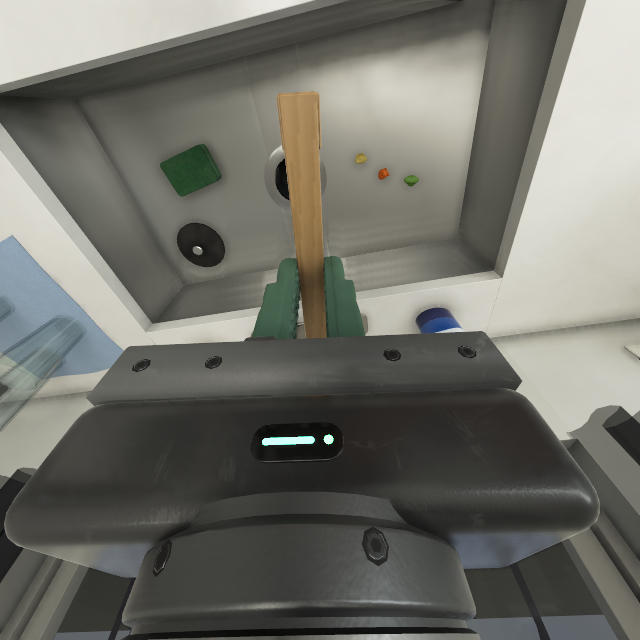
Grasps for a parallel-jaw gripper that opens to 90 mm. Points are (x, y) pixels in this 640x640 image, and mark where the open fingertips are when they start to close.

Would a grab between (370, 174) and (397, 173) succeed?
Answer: Yes

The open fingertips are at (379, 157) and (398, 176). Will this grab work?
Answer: No

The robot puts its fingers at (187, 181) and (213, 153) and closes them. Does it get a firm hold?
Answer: No

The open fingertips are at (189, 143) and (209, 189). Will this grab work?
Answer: Yes

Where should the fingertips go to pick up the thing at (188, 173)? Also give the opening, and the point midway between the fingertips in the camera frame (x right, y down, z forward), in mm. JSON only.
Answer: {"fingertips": [[179, 146], [206, 191]], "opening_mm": 86, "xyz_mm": [-258, -306, 527]}

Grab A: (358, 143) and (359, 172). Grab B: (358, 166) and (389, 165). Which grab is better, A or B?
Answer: A

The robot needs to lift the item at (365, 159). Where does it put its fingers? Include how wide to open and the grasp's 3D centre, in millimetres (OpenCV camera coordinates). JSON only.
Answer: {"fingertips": [[345, 160], [376, 156]], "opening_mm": 64, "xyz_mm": [82, -327, 523]}

